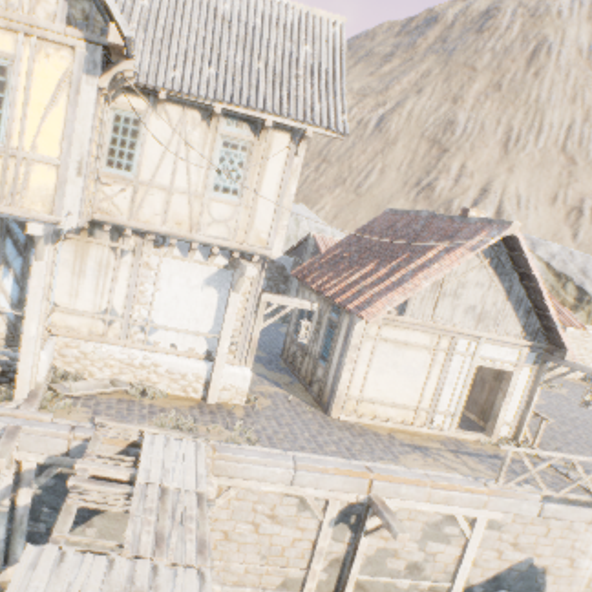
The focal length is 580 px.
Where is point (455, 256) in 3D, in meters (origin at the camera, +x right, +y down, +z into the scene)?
(3.90, -0.88, 15.32)

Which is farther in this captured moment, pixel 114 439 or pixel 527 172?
pixel 527 172

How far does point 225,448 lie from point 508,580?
7.85 m

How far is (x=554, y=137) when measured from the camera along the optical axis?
68561 mm

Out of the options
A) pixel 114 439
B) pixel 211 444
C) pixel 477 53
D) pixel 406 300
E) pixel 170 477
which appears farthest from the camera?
pixel 477 53

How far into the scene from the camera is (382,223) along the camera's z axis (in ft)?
70.3

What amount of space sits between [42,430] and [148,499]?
3.16 m

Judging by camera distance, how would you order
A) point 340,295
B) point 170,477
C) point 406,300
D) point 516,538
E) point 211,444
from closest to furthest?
point 170,477 → point 211,444 → point 516,538 → point 406,300 → point 340,295

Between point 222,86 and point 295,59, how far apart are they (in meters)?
2.28

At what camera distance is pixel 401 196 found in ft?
211

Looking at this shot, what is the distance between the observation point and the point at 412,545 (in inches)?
520

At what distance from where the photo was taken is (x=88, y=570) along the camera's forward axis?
22.3 ft

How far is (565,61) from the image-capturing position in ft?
253

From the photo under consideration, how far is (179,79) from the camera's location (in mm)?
12954

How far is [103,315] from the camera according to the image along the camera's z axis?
46.1 ft

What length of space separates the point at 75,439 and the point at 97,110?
6.07 metres

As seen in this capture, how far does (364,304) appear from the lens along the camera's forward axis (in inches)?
618

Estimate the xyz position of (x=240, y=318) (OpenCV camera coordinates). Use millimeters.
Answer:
(-1500, 652, 15040)

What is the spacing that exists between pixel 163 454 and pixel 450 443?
29.6 feet

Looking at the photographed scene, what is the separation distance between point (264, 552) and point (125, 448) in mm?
3966

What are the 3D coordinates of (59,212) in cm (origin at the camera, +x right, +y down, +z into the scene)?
(-416, -142, 998)

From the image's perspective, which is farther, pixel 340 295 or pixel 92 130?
pixel 340 295

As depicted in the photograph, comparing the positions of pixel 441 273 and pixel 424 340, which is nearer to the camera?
pixel 441 273
